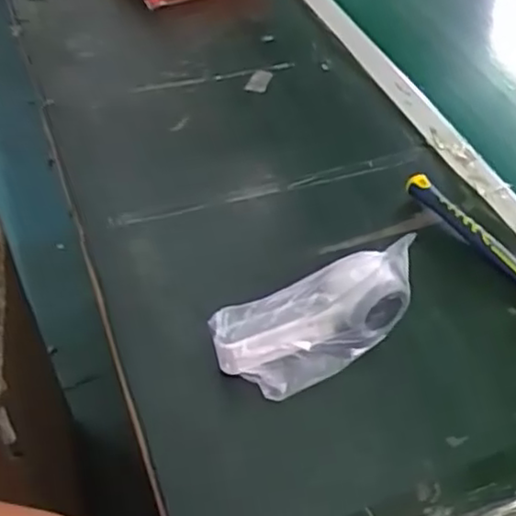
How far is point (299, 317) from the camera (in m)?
0.546
